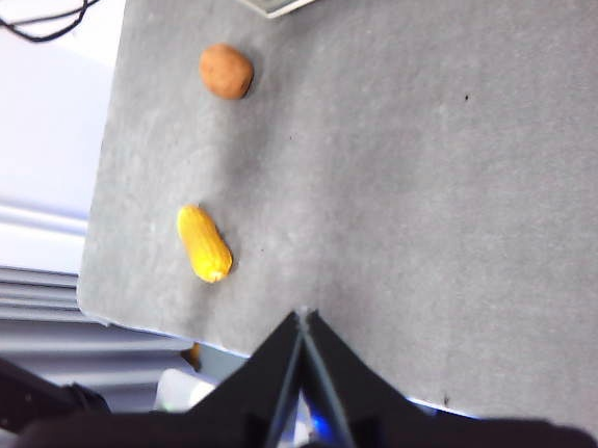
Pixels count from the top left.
Query: How much farther from the camera is the spot at [15, 43] than the spot at [420, 268]? Report lengths in cm.
Result: 91.9
Query: Please identify which of the spot at [282, 71] and the spot at [461, 154] is nearest the camera.
Result: spot at [461, 154]
Query: Which is more close to camera, the spot at [110, 123] or the spot at [199, 89]?
Result: spot at [199, 89]
Query: Distance between the spot at [199, 89] and the spot at [420, 268] please
Report lengths in cm.
Result: 46.7
Query: From where this photo was taken, how far away is the spot at [596, 284]? Report lengths in cm.
Result: 31.0
Query: Measure the straight-line distance from the spot at [596, 284] to the spot at [15, 43]. Report lengths in cm.
Result: 151.3
